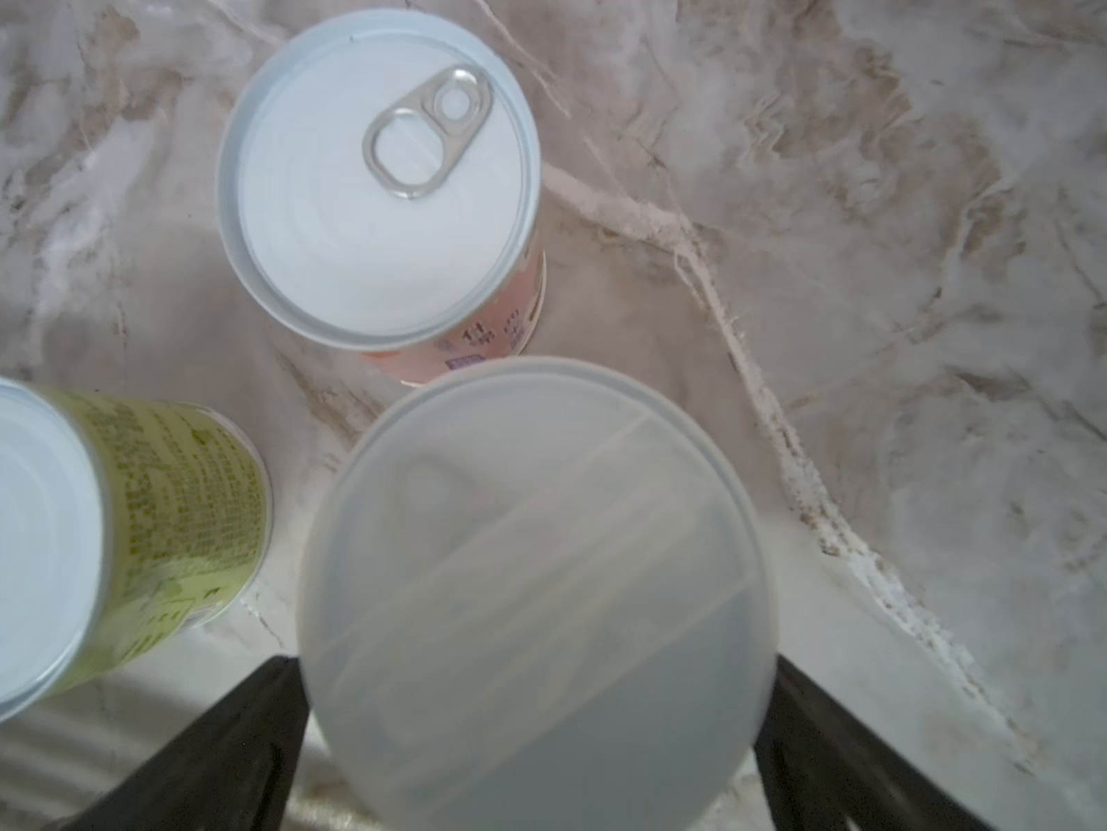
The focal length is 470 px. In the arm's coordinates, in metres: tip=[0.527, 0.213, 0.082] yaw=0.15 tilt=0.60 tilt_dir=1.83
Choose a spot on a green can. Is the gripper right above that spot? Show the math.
Green can: at (17, 547)
Where the gripper would land: (545, 602)
Offset right in the picture ≈ -0.115 m
Offset up in the picture ≈ 0.023 m
Picture right, in the arm's axes = (cos(yaw), sin(yaw)) = (cos(0.15), sin(0.15)) = (0.989, 0.149)
Picture up, in the arm's axes = (-sin(yaw), cos(yaw)) = (-0.149, 0.989)
Move = offset right × picture right + offset up × picture up = -0.115 × (0.989, 0.149) + 0.023 × (-0.149, 0.989) = (-0.117, 0.006) m
Goal = tip + move = (0.527, 0.213) + (-0.117, 0.006) = (0.410, 0.219) m
Distance to move = √((-0.117)² + 0.006²) = 0.117 m
Lined up (within 0.02 m)? 0.117 ≥ 0.02, so no
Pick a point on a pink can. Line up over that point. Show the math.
Pink can: at (378, 179)
Where the gripper would land: (545, 602)
Offset right in the picture ≈ -0.035 m
Offset up in the picture ≈ 0.101 m
Picture right, in the arm's axes = (cos(yaw), sin(yaw)) = (cos(0.15), sin(0.15)) = (0.989, 0.149)
Picture up, in the arm's axes = (-sin(yaw), cos(yaw)) = (-0.149, 0.989)
Move = offset right × picture right + offset up × picture up = -0.035 × (0.989, 0.149) + 0.101 × (-0.149, 0.989) = (-0.050, 0.095) m
Goal = tip + move = (0.527, 0.213) + (-0.050, 0.095) = (0.477, 0.308) m
Distance to move = √((-0.050)² + 0.095²) = 0.107 m
Lined up to begin with (within 0.02 m)? 0.107 ≥ 0.02, so no
